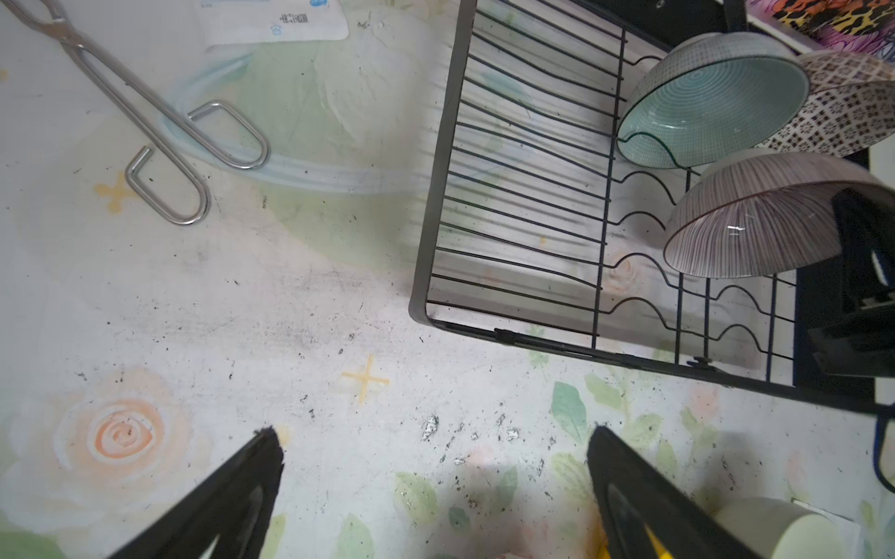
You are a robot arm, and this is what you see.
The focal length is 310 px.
Aligning with the pale teal bowl at <725, 90>. Lateral correction? Vertical correction? Reply in plain English.
Before approaching the pale teal bowl at <725, 90>, the arm must first move 9.0 inches to the right and 3.7 inches up.

Which way is the dish rack at <545, 272> from the fingertips, left or right, and how far? Reply in plain English.
The sideways correction needed to align the end effector with the dish rack at <545, 272> is 3.8 inches to the right.

Tool tip moves 4 inches along its heading. Still short of the dish rack at <545, 272> afterwards? (yes/no)
Yes

